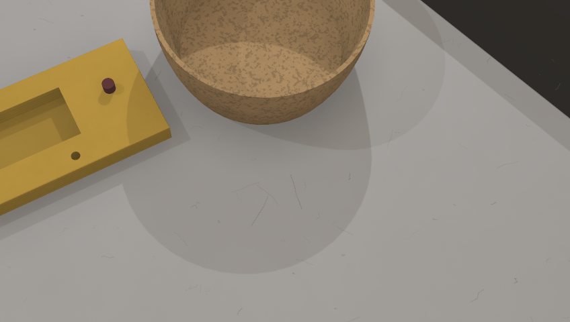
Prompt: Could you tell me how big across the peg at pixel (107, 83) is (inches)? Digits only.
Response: 0.4

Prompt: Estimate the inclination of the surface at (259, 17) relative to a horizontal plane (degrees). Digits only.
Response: 0

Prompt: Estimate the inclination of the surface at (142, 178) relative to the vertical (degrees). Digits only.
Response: 90

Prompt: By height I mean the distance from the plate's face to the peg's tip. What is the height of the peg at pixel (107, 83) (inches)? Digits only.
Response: 0.3

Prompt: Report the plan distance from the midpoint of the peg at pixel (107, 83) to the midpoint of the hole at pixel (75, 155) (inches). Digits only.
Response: 2.4

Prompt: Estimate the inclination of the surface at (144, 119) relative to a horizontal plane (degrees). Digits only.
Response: 0

